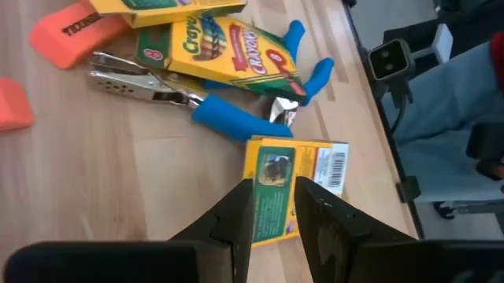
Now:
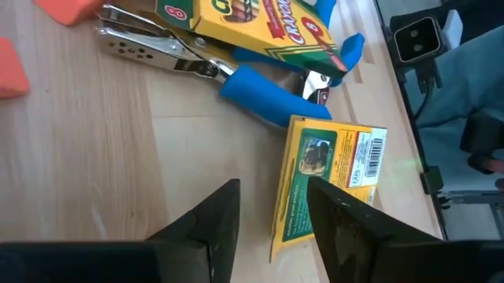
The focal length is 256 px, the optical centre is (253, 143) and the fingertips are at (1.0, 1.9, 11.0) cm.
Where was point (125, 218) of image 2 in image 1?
[109, 223]
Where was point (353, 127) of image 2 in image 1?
[313, 143]
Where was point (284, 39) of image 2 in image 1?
[246, 71]
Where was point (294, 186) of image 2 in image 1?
[257, 196]
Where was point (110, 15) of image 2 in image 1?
[99, 60]
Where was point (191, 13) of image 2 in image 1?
[166, 54]
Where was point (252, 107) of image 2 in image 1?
[220, 128]
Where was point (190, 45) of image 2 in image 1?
[165, 79]
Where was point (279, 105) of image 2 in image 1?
[244, 126]
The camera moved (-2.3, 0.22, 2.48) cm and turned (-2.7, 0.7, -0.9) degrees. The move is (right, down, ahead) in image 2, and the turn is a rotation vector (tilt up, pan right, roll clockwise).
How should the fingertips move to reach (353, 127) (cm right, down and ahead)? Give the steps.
Same point in image 1: (313, 143)
Lens distortion: small
Without the rotation = (313, 143) rotated by (2.7, -0.7, 0.9) degrees = (310, 132)
Disparity in x = 310 - 353 = -43 px
Pixels from centre = 310 - 253 = 57 px
Depth = (focal length * move right - pixels from centre * move ahead) / disparity = (256 * (-2.3) - 57 * 2.48) / (-43) = (-588.8 - 141.36) / (-43) = -730.16 / (-43) = 17.0 cm
Right of the camera = (x - centre x) * depth / focal length = (353 - 253) * 17.0 / 256 = 6.6 cm
Down from the camera = (y - centre y) * depth / focal length = (127 - 143) * 17.0 / 256 = -1.1 cm
Offset = (right, down, depth) - fingertips = (6.6, -1.1, 17.0) - (1.0, 1.9, 11.0) = (5.6, -3.0, 6.0) cm
If I closed now, would that point be between the fingertips? no
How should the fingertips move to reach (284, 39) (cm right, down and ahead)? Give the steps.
Same point in image 1: (246, 71)
Lens distortion: small
Without the rotation = (246, 71) rotated by (2.7, -0.7, 0.9) degrees = (244, 58)
Disparity in x = 244 - 284 = -40 px
Pixels from centre = 244 - 253 = -9 px
Depth = (focal length * move right - pixels from centre * move ahead) / disparity = (256 * (-2.3) - (-9) * 2.48) / (-40) = (-588.8 - (-22.32)) / (-40) = -566.48 / (-40) = 14.2 cm
Right of the camera = (x - centre x) * depth / focal length = (284 - 253) * 14.2 / 256 = 1.7 cm
Down from the camera = (y - centre y) * depth / focal length = (39 - 143) * 14.2 / 256 = -5.8 cm
Offset = (right, down, depth) - fingertips = (1.7, -5.8, 14.2) - (1.0, 1.9, 11.0) = (0.7, -7.7, 3.2) cm
If I closed now, would that point be between the fingertips? no
